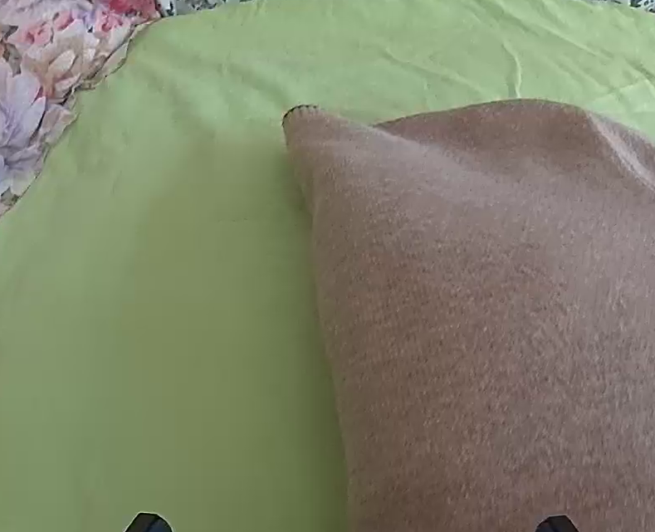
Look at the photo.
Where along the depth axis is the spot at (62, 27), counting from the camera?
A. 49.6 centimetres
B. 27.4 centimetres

A. 49.6 centimetres

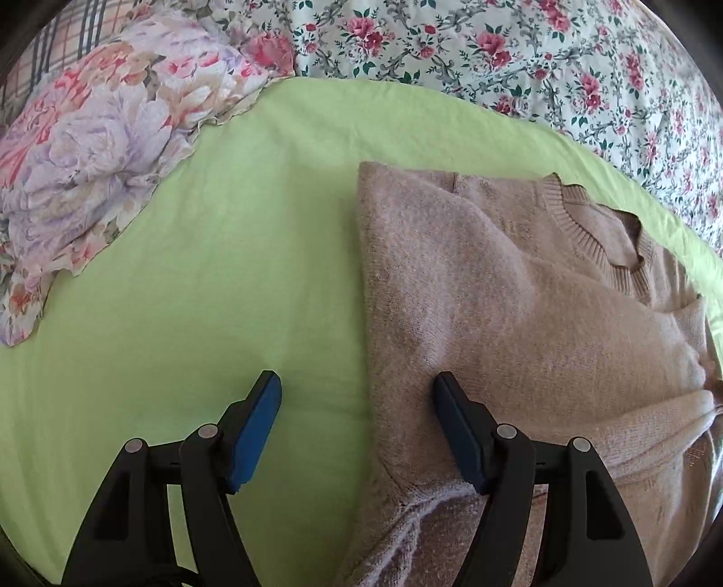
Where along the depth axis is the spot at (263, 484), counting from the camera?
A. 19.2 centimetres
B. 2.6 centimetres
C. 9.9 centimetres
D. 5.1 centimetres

C. 9.9 centimetres

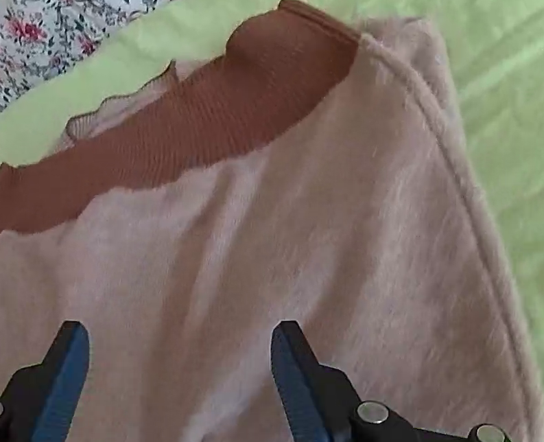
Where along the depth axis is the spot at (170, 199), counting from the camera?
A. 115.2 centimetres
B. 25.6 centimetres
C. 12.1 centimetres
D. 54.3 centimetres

B. 25.6 centimetres

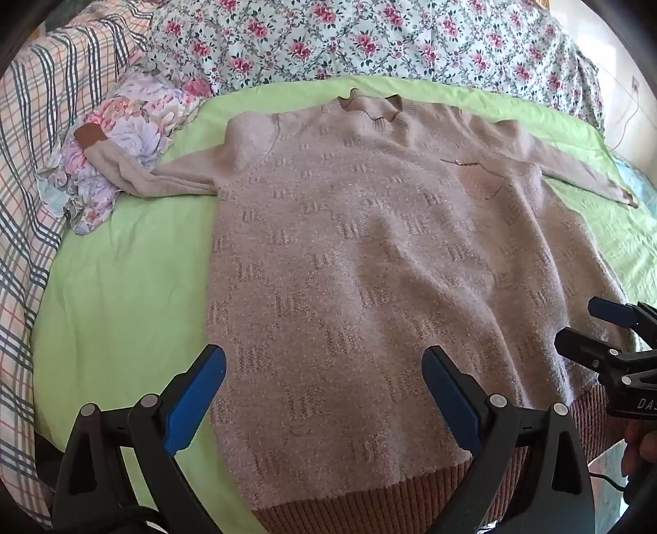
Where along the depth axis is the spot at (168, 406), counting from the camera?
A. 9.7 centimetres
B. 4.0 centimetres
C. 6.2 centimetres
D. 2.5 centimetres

C. 6.2 centimetres

